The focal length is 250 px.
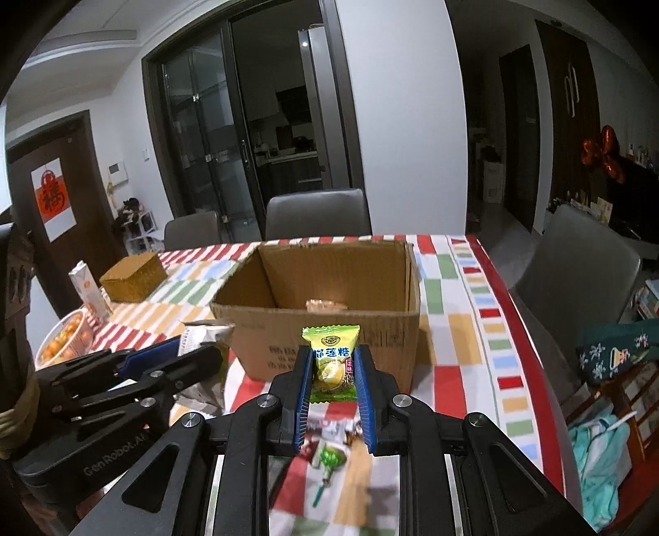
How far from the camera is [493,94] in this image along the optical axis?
85.05 inches

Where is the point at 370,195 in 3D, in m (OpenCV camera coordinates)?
(0.214, -0.504, 1.377)

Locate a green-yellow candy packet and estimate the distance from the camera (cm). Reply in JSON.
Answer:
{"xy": [332, 363], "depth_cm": 11.7}

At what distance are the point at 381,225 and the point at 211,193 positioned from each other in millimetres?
1297

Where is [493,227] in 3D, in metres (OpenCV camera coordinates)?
(1.718, -0.607, 2.294)

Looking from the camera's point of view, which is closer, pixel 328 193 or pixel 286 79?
pixel 328 193

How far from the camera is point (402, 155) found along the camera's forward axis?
1202mm

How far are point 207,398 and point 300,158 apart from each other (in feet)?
11.459

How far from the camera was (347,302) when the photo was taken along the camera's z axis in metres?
0.408

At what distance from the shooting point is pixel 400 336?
0.230 meters

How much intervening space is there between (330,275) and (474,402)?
27.6 centimetres

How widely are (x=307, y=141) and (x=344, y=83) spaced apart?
250.0 cm

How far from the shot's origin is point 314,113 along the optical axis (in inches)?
54.06

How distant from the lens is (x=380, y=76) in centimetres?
96.5

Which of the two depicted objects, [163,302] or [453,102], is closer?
[163,302]

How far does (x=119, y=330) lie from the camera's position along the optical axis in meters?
0.505

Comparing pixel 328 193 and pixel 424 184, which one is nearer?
pixel 328 193

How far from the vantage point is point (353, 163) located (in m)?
1.291
